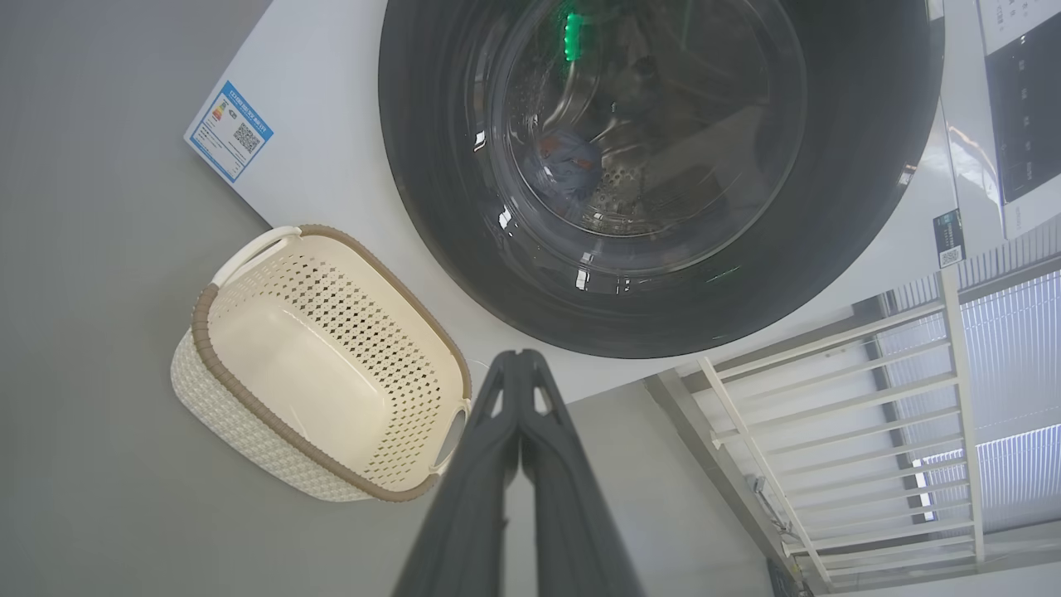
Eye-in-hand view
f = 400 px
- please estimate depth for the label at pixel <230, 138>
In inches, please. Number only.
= 18.1
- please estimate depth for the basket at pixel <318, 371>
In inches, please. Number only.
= 20.2
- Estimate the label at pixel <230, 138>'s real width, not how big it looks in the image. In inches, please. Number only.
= 2.8
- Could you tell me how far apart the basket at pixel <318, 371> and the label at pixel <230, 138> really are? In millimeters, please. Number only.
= 299
